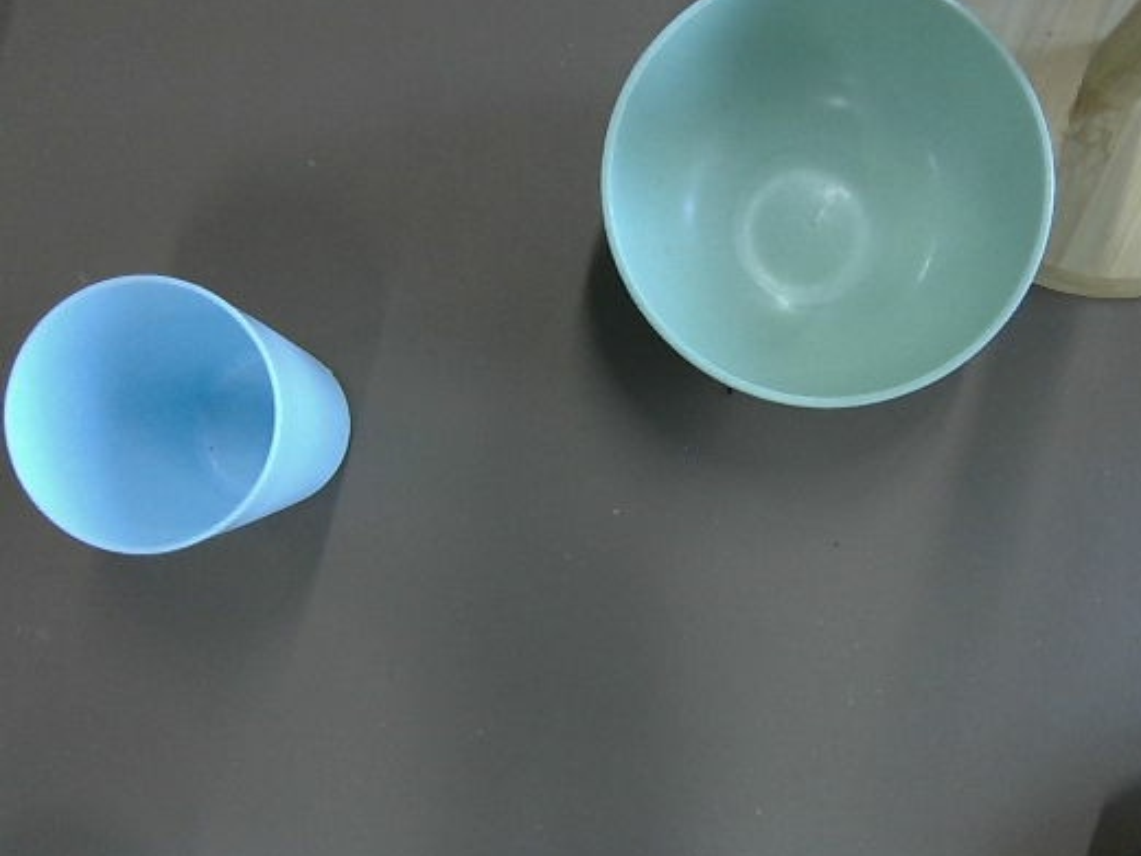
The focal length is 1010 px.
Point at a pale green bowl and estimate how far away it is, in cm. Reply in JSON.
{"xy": [828, 149], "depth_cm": 35.0}
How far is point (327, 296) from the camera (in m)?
0.360
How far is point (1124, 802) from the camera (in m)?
0.351
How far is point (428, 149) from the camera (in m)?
0.361
